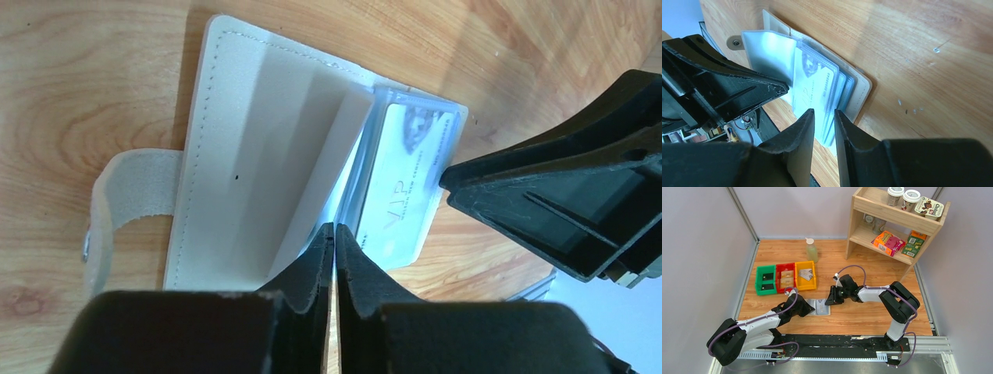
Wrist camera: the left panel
> What's the left-right separation from the fingertips to the card holder near 249,163? Reply in plain English.
Around 1 inch to the left.
